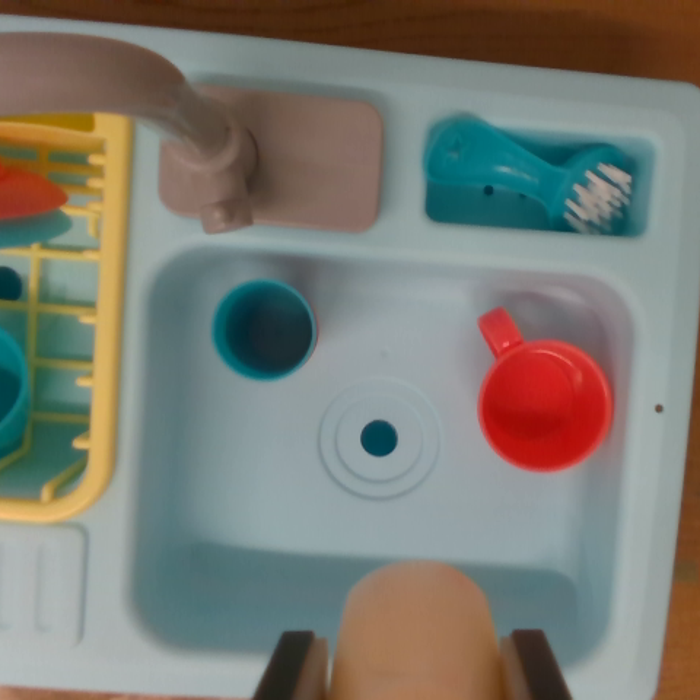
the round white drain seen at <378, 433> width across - 5.8 cm
